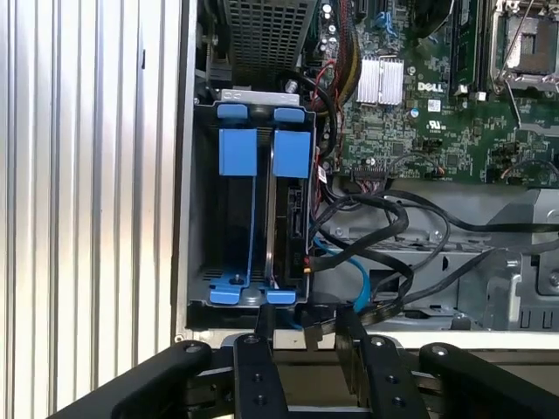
**Question:** Is the gap between the camera and the disk near [286, 229] smaller than 3.8 inches? True or false?
**Answer:** false

**Question:** At what distance from the camera does the motherboard near [436, 86] appear? I need it in inches. Leave out the unit.
**Answer:** 13.4

**Question:** What's the camera's distance to the point at [173, 90]? I need it in inches. Leave out the unit.
**Answer:** 13.5

**Question:** camera to the point at [474, 160] distance pls
I need it in inches. Leave out the unit.
**Answer:** 13.7

**Question:** Say how far the point at [213, 37] is from the motherboard near [436, 86]. I need it in inches. Leave out the unit.
**Answer:** 9.3

**Question:** Can you see whether the point at [213, 37] or the point at [361, 261] is farther from the camera?
**Answer:** point at [361, 261]

**Question:** If you measured from the camera, would the point at [88, 151] or the point at [314, 266] be closer?
**Answer:** point at [314, 266]

**Question:** Can you estimate how far the disk near [286, 229] is from the point at [184, 20]? I need it in inches. Leave out the unit.
**Answer:** 4.8

